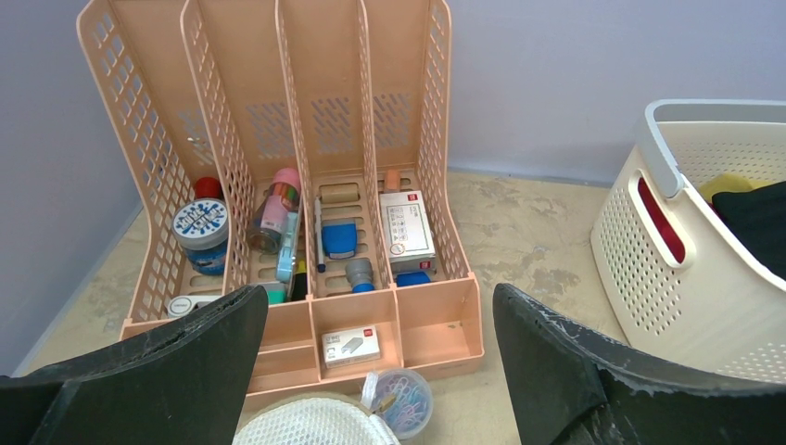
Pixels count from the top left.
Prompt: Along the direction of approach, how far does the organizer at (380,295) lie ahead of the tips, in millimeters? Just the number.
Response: 124

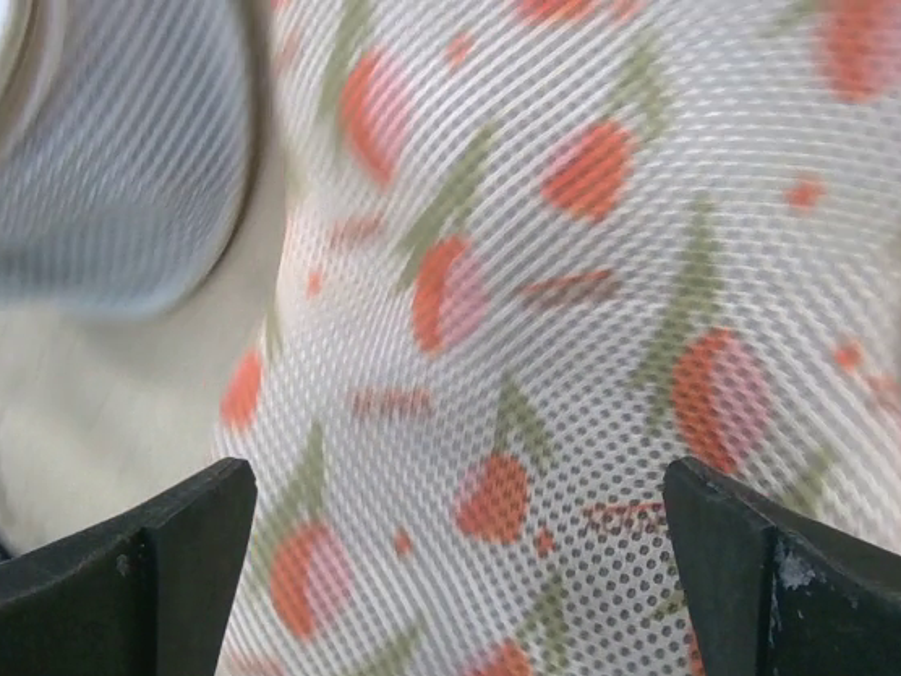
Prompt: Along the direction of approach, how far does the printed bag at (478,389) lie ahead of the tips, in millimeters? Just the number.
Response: 21

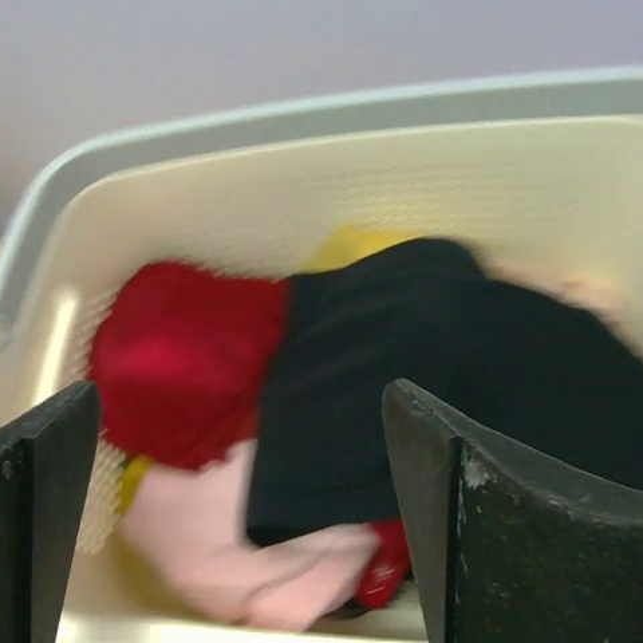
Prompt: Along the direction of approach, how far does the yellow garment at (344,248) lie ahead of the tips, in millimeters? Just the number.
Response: 204

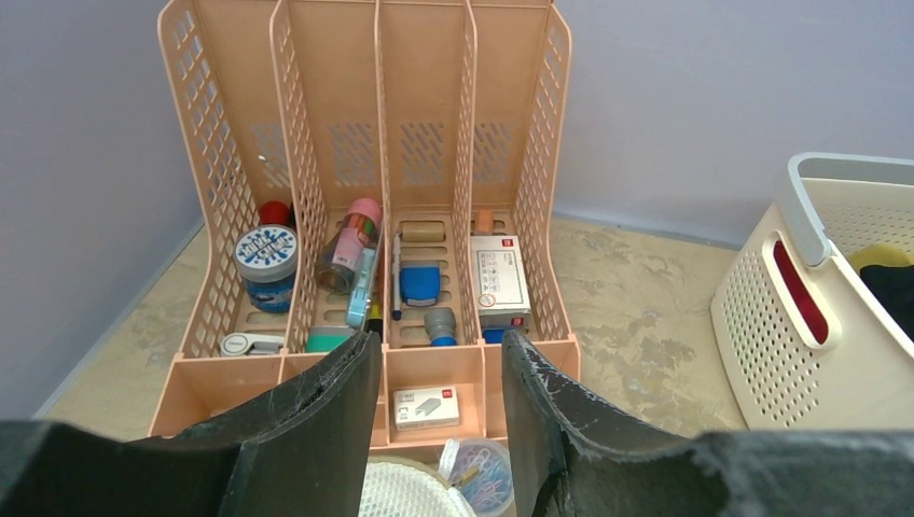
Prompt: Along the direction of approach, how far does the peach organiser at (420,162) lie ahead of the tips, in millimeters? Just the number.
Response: 372

